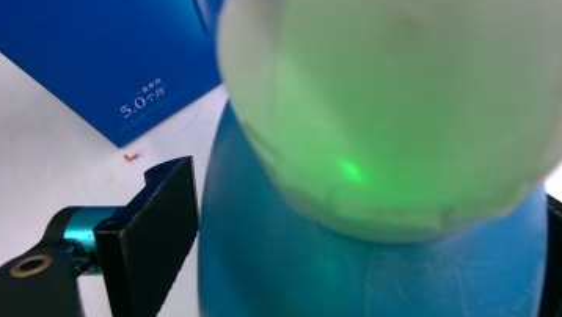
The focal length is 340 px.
distance camera to the spot at pixel 87,24:
0.168 m.
the spot at pixel 112,124 camera range:
0.225 m.
the spot at pixel 124,38 depth estimate:
0.185 m.
the spot at pixel 98,110 observed depth:
0.210 m.
the spot at pixel 195,116 depth (from camera):
0.252 m.
sensor-to-spot at pixel 62,154 distance:
0.251 m.
distance from camera to the spot at pixel 88,112:
0.207 m.
